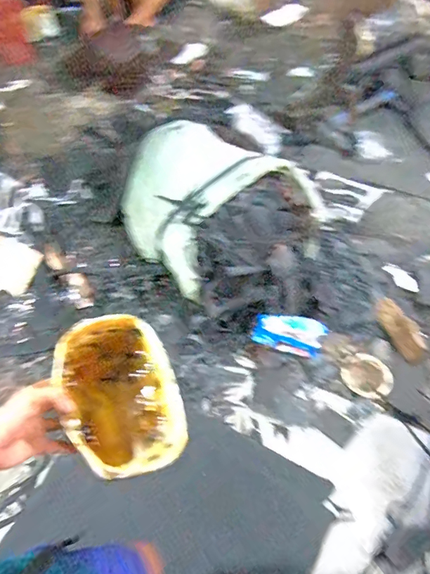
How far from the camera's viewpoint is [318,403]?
1.323 m

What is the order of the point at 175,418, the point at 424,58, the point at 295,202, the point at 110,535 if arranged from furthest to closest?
the point at 424,58, the point at 295,202, the point at 110,535, the point at 175,418

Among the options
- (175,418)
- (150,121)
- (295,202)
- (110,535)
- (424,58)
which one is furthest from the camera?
(150,121)

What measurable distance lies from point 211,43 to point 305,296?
1.720 m

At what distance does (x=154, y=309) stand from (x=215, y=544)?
72.3cm

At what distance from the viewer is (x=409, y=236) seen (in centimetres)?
171.5

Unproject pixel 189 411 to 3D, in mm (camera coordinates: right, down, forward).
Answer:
(-81, 390, 1352)

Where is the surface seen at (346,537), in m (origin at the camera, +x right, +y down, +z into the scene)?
(0.341, 0.653, 1.119)

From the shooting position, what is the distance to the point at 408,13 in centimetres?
170.1

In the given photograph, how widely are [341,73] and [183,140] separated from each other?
0.891 meters

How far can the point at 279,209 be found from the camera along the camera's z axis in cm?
138.5

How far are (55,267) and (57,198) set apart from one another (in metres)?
0.365

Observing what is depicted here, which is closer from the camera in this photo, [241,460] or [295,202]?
[241,460]

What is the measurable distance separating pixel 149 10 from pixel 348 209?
1546 mm

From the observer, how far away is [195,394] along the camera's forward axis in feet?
4.469

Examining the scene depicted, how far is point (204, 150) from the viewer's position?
1606 millimetres

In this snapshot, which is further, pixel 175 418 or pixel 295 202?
pixel 295 202

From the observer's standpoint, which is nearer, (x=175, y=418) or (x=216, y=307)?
(x=175, y=418)

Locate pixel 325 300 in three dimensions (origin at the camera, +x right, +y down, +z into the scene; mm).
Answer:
(375, 44, 1456)

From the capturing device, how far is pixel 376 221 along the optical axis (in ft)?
5.702

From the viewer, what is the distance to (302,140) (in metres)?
1.994

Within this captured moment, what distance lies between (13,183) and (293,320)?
127.0 centimetres

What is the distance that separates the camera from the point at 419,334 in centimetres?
147.4
